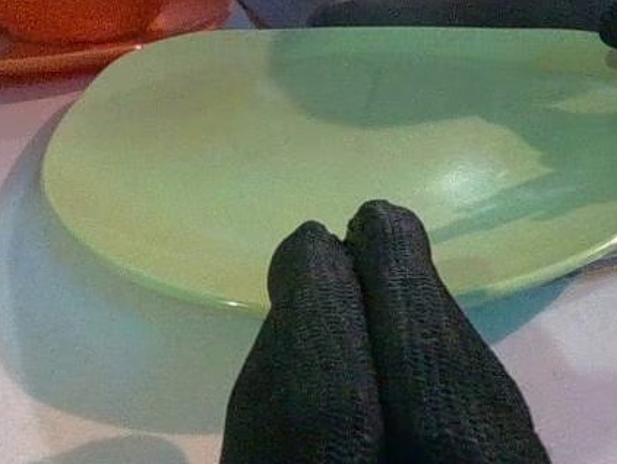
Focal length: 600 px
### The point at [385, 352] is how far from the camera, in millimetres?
About 67 millimetres

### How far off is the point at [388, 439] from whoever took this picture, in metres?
About 0.061 metres

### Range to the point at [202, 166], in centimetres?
About 20.9 centimetres

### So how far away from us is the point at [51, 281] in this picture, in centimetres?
About 17.8 centimetres

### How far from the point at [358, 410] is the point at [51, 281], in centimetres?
About 14.3 centimetres

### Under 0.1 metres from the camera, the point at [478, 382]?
Yes

